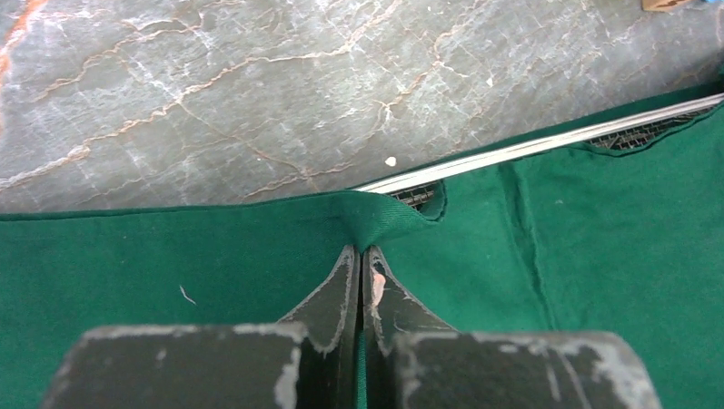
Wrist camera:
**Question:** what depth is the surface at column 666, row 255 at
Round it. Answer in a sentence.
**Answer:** The estimated depth of the surface at column 666, row 255 from the camera is 29 centimeters.

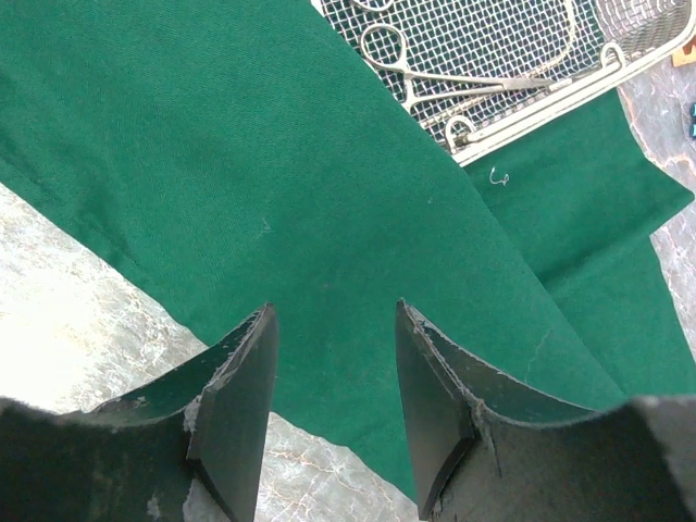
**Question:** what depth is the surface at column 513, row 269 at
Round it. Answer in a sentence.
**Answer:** The estimated depth of the surface at column 513, row 269 from the camera is 24 centimeters.

